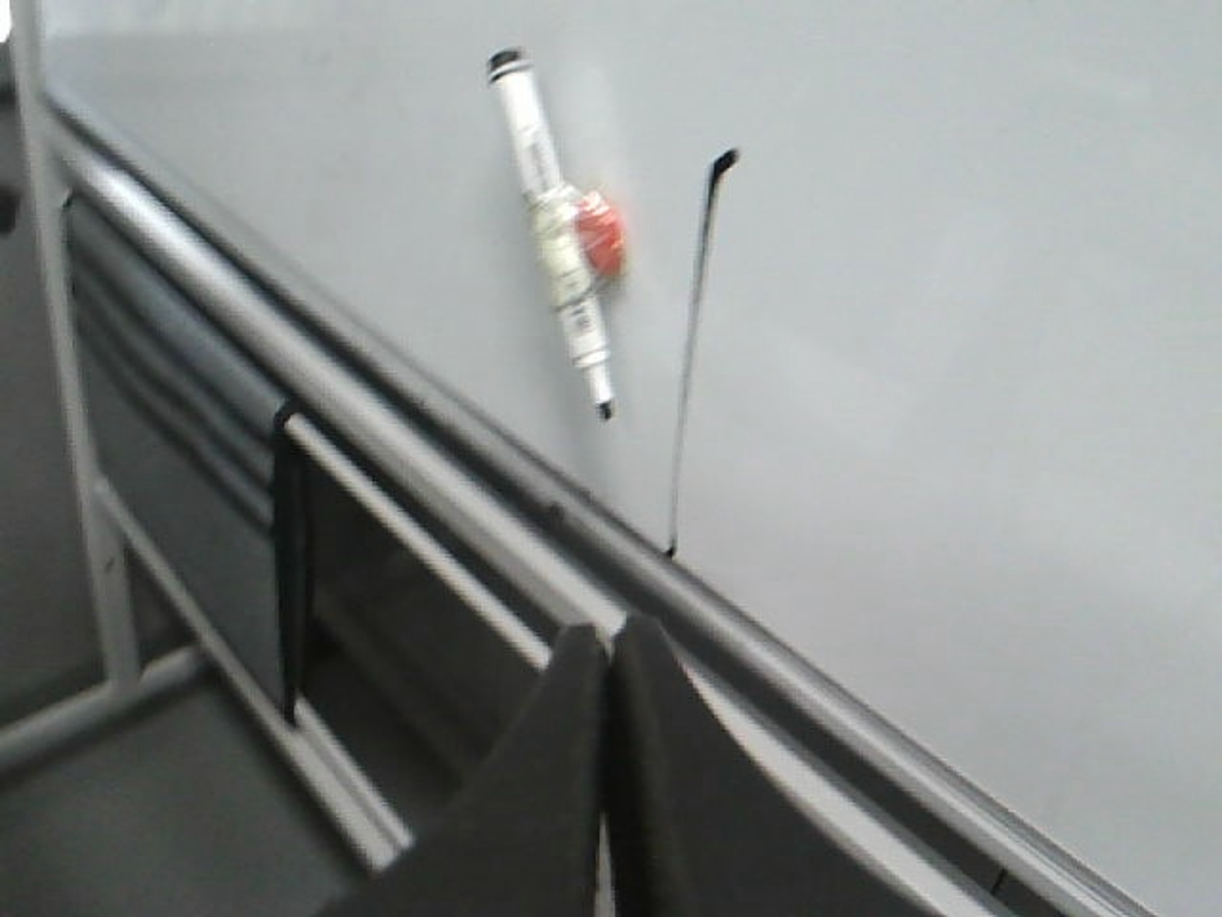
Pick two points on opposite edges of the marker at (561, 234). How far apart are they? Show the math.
Physical span ≈ 13.5 cm
Edge pixels: (509, 50), (612, 412)
Span in pixels = sqrt((612 - 509)^2 + (412 - 50)^2) = 376 px
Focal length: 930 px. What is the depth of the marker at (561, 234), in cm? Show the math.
Depth = focal length * physical span / span in pixels = 930 * 13.5 / 376 = 33.4 cm
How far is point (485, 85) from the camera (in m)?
0.376
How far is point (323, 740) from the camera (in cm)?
74.7
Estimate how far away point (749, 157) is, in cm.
29.5
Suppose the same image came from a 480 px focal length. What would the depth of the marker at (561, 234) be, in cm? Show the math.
Depth = focal length * physical span / span in pixels = 480 * 13.5 / 376 = 17.2 cm
